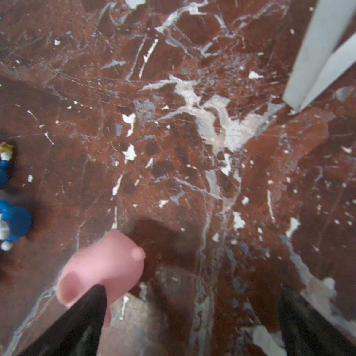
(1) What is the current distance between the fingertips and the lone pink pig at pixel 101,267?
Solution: 43mm
